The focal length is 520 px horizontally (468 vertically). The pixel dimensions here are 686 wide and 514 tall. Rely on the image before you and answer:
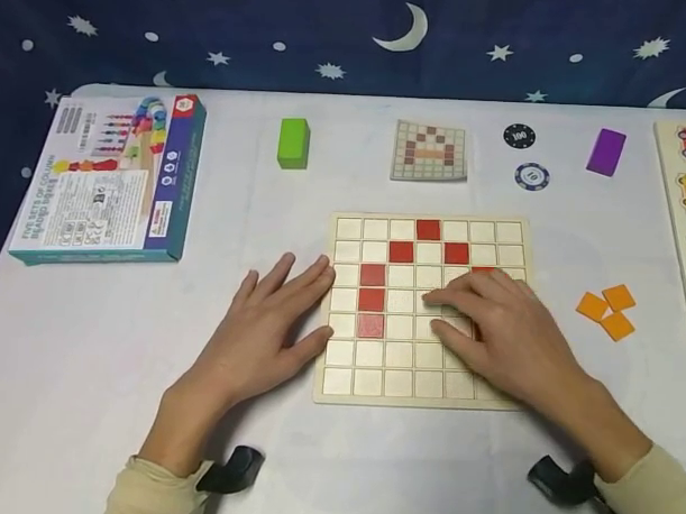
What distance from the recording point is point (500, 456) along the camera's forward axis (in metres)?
0.500

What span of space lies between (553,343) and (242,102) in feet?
1.618

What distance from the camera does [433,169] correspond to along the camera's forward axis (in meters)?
0.607

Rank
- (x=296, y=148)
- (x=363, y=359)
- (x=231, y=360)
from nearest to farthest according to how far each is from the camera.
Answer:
(x=231, y=360), (x=363, y=359), (x=296, y=148)

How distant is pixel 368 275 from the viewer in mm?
565

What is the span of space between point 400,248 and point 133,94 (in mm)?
396

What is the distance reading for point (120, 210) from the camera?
0.586m

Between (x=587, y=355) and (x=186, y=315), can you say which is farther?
(x=186, y=315)

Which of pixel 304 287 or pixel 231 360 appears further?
pixel 304 287

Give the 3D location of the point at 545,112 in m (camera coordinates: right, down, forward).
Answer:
(0.256, -0.202, 0.630)

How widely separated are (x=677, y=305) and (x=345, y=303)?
34.1 centimetres

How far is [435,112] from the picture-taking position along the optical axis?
63.5 cm

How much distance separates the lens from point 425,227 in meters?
0.580

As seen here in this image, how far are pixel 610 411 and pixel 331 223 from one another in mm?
335

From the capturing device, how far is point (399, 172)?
2.003ft

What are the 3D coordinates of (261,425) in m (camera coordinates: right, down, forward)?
(-0.076, 0.177, 0.530)

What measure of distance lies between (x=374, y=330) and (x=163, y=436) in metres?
0.210

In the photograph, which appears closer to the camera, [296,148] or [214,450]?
[214,450]

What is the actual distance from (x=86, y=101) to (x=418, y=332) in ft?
1.653

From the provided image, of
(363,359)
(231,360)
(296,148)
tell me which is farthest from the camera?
(296,148)

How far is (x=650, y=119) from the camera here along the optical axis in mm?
608

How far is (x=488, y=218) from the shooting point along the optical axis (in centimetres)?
58.1

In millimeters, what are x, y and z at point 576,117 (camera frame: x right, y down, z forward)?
(294, -194, 625)
